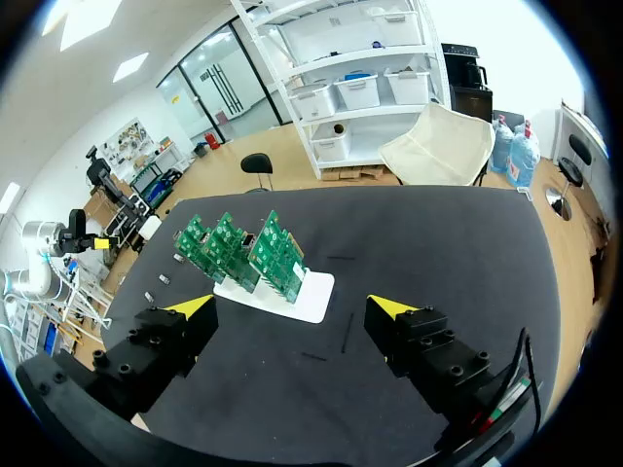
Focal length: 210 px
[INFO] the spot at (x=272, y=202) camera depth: 50cm.
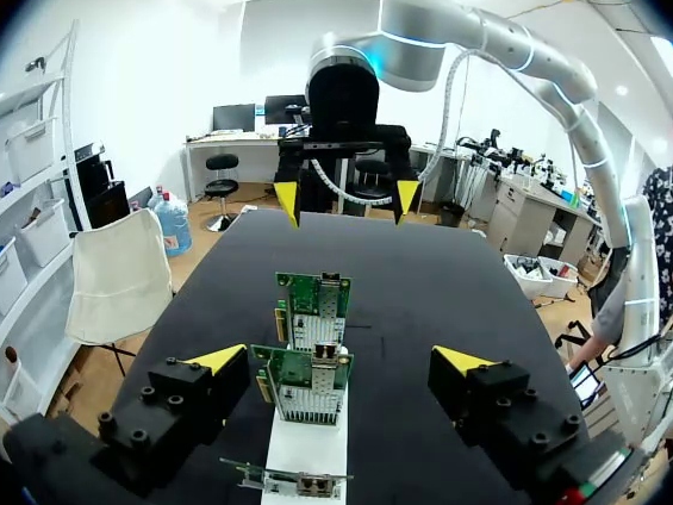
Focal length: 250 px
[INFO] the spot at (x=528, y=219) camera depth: 148cm.
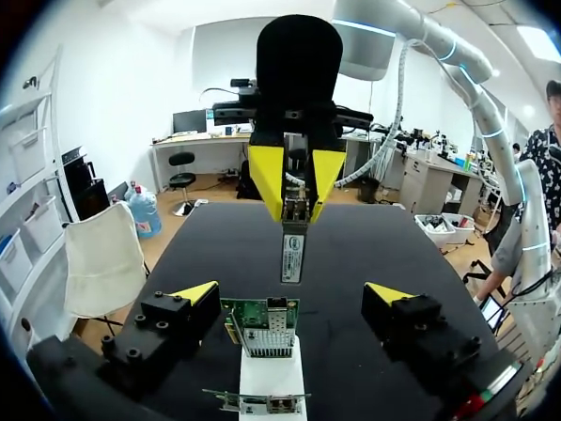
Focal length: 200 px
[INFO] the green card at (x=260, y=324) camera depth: 16cm.
